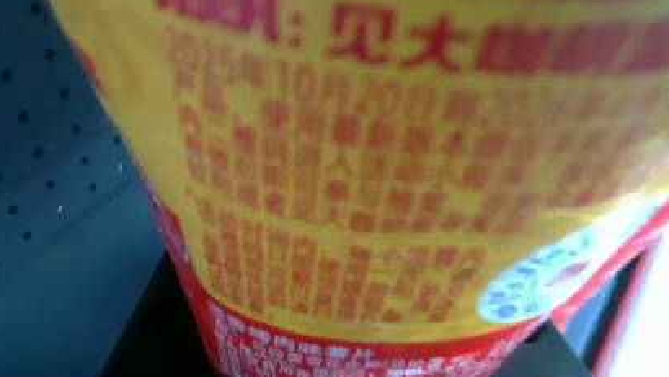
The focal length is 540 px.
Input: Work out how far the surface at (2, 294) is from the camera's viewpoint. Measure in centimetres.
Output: 29.3cm
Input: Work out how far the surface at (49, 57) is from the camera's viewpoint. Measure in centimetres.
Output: 25.7cm
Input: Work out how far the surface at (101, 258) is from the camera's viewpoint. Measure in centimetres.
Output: 32.3cm
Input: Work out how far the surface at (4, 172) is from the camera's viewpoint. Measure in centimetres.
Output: 26.3cm
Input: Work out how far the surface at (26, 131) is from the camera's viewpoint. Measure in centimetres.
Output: 26.4cm
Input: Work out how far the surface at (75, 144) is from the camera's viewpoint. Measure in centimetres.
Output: 29.8cm
